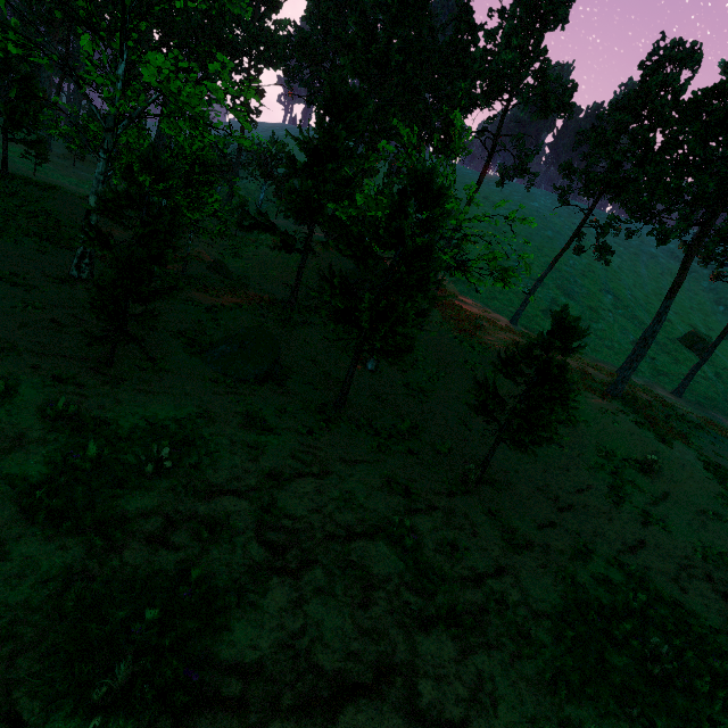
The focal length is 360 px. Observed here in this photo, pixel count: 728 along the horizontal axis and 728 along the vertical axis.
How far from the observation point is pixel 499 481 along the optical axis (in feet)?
42.9

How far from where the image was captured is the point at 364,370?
62.4ft

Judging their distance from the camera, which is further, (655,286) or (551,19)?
(655,286)

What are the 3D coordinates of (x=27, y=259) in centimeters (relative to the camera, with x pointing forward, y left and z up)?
(1500, 1385, 429)

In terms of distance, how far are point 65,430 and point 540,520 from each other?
13.0m

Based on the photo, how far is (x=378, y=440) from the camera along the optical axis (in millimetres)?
12359

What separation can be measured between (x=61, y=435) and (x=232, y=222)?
17140mm

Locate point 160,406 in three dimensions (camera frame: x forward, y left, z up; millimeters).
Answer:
(9711, 5417, -1138)

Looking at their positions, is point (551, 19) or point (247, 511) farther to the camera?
point (551, 19)

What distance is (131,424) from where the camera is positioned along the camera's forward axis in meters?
8.59

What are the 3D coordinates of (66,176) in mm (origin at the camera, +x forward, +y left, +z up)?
(39125, 31972, 20113)

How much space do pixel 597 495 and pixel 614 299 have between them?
5149cm

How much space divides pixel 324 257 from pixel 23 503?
28.3m

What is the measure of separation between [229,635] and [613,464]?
1697 cm

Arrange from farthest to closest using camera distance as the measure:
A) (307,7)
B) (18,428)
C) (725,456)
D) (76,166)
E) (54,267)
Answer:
1. (76,166)
2. (307,7)
3. (725,456)
4. (54,267)
5. (18,428)

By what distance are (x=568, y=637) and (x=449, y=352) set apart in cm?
1642

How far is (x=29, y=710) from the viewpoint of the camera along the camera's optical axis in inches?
152

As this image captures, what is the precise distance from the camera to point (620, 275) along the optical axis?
6481 cm

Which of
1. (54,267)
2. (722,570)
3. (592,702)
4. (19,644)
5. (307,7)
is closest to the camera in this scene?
(19,644)

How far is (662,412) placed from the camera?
2244 centimetres

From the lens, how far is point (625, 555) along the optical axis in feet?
36.1

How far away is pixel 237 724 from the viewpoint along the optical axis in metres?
4.35

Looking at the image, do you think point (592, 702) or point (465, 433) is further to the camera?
point (465, 433)
